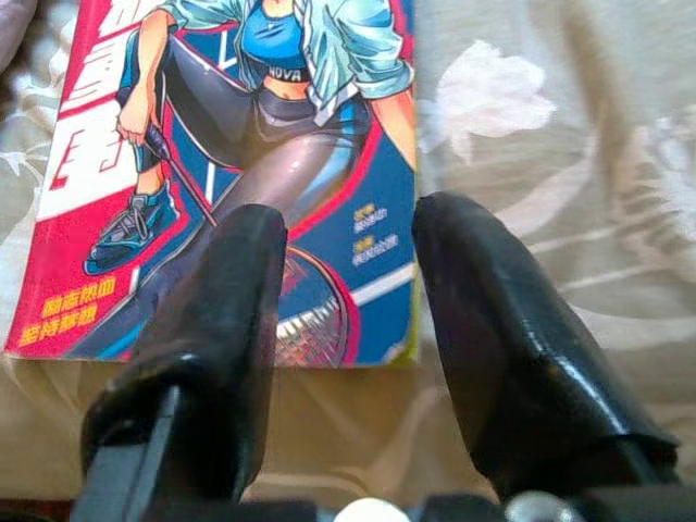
[request] From this vantage point, how far off is the spot at pixel (113, 186)? Report lengths in inches. A rough figure will do. Spell it out.
[reply] Six inches.
[request] Estimate the camera's range to the spot at pixel (243, 185). Report lengths in inches. A rough figure will do. Spell it out.
[reply] Six inches.
[request] how far is the spot at pixel (457, 178) from the spot at pixel (409, 42) in real life
Report lengths in inches. A rough figure will do. Spell it out.
[reply] Two inches.
[request] depth from camera for the spot at pixel (457, 178)
Report lengths in inches. A rough figure will do. Spell it out.
[reply] Five inches.
[request] What distance is the spot at pixel (81, 309) from the camera at? Report lengths in inches. A rough figure will do. Spell it out.
[reply] Six inches.
[request] How far off is the spot at pixel (193, 36) from whoever took this picture? Report lengths in inches. A rough figure will do. Spell it out.
[reply] Seven inches.
[request] For this image, is the spot at pixel (409, 42) less than 10 inches away from the camera? Write 1 for yes and 0 for no.
[reply] 1
[request] How far is the spot at pixel (113, 186) away from the spot at pixel (243, 185)? Report lengths in inches. A rough figure will do. Spell it out.
[reply] Two inches.
